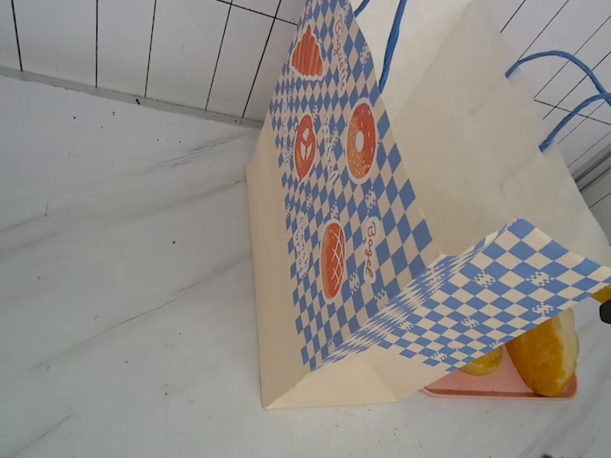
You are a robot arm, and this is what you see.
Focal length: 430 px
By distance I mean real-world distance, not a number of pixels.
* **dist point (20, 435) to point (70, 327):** 84 mm
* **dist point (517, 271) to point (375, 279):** 78 mm
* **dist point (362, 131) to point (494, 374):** 399 mm
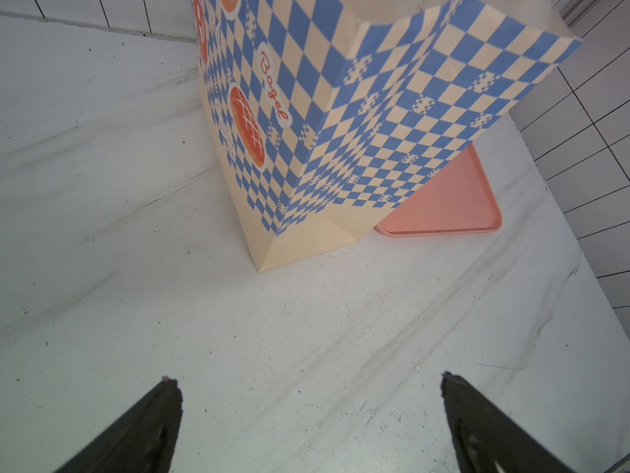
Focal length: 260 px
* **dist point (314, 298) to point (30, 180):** 336 mm
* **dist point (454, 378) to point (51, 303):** 336 mm
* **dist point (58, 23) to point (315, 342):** 521 mm
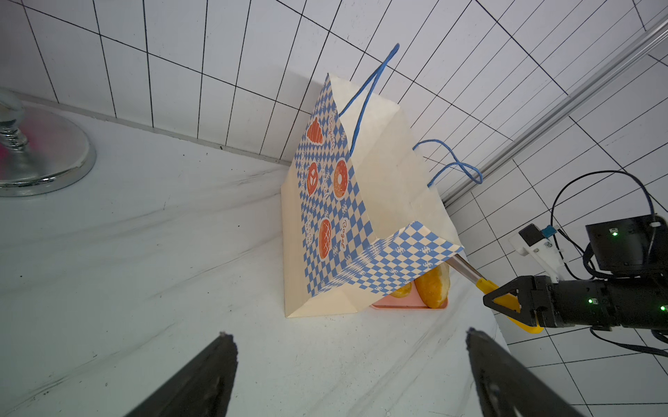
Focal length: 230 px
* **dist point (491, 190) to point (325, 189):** 717 mm
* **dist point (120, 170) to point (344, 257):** 417 mm
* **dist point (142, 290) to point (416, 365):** 510 mm
